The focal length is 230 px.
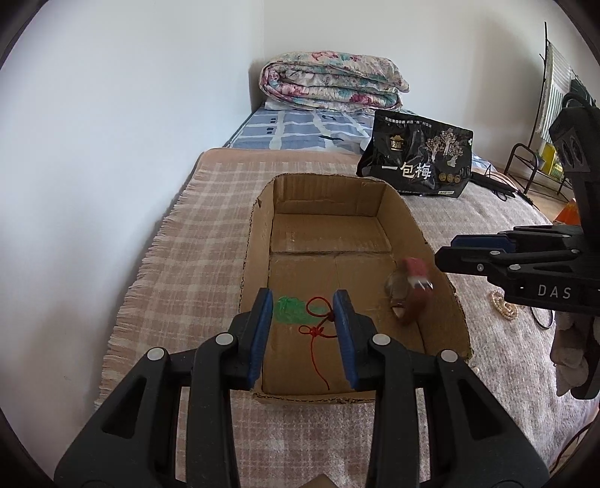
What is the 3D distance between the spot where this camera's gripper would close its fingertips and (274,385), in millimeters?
96

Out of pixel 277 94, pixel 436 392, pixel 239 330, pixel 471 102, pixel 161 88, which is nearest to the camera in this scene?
pixel 436 392

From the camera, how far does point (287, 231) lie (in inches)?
11.78

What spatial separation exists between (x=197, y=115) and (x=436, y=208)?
53.7 centimetres

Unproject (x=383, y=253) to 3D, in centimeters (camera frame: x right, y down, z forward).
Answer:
(10.3, 2.1, 28.0)

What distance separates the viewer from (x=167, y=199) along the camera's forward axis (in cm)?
35.3

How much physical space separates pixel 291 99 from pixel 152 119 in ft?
2.76

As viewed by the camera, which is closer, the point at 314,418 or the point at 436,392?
the point at 436,392

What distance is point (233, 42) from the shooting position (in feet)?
1.85

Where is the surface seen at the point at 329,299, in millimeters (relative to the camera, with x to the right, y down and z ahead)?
(29, 64, 229)

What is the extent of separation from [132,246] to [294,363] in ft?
0.85

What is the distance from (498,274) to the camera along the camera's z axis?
10.1cm

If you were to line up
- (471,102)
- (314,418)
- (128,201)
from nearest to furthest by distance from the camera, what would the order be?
(314,418) → (128,201) → (471,102)

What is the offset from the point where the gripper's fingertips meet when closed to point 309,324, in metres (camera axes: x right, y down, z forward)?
(0.008, 0.047, 0.076)

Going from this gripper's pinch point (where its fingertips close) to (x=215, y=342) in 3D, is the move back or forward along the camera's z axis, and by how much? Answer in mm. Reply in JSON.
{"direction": "back", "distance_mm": 59}

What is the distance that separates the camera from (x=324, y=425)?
0.14m

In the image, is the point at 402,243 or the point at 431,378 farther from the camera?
the point at 402,243

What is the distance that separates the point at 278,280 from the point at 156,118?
0.32 meters

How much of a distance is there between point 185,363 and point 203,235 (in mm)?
258

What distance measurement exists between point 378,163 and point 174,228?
1.111 ft

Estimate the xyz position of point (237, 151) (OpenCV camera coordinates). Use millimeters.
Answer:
(-149, -199, 503)

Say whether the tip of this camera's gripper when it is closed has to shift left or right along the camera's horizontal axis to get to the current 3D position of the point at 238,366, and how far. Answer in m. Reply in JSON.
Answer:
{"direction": "left", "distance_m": 0.020}

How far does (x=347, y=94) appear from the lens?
3.135 ft

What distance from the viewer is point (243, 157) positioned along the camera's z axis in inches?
19.08

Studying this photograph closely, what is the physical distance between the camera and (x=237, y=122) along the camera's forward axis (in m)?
0.78

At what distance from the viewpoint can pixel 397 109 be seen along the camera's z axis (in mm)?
1002

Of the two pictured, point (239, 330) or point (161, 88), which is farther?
point (161, 88)
